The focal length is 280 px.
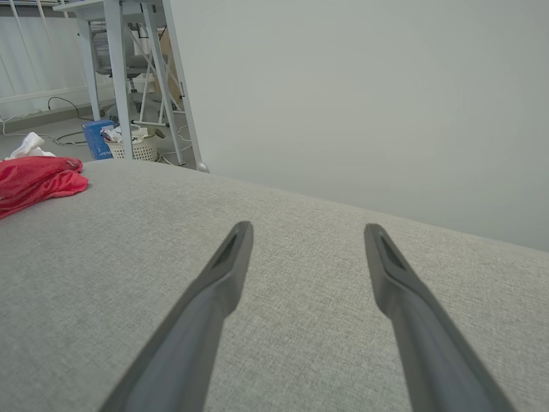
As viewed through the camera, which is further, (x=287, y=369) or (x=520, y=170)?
(x=520, y=170)

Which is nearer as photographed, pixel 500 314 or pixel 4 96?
pixel 500 314

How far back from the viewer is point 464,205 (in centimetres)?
43.6

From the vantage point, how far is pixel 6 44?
85.90 inches

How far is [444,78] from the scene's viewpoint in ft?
1.24

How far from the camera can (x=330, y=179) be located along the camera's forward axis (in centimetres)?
57.4

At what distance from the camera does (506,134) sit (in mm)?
362

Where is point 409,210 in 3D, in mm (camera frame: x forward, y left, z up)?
(497, -248, -9)

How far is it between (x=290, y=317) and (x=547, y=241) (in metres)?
0.45

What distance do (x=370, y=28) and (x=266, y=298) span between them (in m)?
0.42

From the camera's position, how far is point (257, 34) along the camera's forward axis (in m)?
0.53

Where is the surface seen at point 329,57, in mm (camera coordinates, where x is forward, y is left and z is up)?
(467, -93, 252)

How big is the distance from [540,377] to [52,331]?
11.71 inches

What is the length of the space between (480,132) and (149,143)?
4.767ft

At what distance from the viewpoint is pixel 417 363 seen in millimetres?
61

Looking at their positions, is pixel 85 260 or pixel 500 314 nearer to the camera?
pixel 500 314

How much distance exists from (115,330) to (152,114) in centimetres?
256.0

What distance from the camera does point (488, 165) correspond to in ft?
1.29

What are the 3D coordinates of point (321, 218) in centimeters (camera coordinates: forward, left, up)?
(30.0, -5.1, -1.4)

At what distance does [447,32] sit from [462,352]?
0.44 m

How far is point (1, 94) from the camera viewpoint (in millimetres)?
2245

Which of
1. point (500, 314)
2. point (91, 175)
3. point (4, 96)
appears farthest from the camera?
point (4, 96)

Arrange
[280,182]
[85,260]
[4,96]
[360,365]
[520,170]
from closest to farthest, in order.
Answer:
[360,365] < [85,260] < [520,170] < [280,182] < [4,96]
